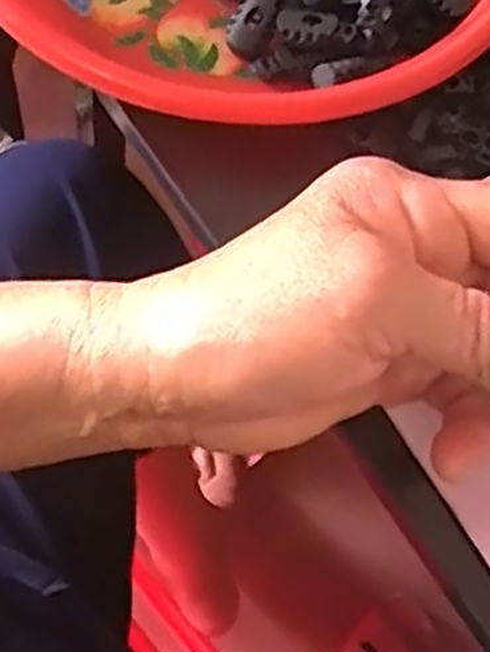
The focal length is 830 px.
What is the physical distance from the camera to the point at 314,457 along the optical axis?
0.897 meters

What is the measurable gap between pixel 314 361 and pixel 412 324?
0.086ft

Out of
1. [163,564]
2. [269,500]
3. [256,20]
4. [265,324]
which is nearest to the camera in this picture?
[265,324]

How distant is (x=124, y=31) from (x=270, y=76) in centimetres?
6.0

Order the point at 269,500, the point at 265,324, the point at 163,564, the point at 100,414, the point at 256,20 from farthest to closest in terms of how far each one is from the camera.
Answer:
1. the point at 269,500
2. the point at 163,564
3. the point at 256,20
4. the point at 100,414
5. the point at 265,324

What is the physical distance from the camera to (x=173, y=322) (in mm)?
228

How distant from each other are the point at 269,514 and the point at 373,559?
0.114 metres

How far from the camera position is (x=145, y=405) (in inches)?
9.17

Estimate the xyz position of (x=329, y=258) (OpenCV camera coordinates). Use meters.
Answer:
(0.021, -0.017, 0.213)

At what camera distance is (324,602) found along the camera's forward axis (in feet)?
3.010

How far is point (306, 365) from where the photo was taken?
21.7 cm

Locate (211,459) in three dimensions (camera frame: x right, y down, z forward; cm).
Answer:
(-4.1, 15.3, 98.5)

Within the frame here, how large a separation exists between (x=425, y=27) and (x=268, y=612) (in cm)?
74.1

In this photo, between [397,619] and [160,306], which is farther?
[397,619]

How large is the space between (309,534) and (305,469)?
6.8cm

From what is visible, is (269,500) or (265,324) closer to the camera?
(265,324)

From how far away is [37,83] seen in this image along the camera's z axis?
103.4 cm

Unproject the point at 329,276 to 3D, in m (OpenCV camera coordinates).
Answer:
(0.021, -0.013, 0.211)

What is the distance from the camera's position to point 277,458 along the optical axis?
92.8 centimetres

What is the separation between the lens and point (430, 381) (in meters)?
0.268

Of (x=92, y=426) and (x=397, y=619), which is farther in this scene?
(x=397, y=619)

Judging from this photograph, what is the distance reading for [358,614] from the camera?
0.915m
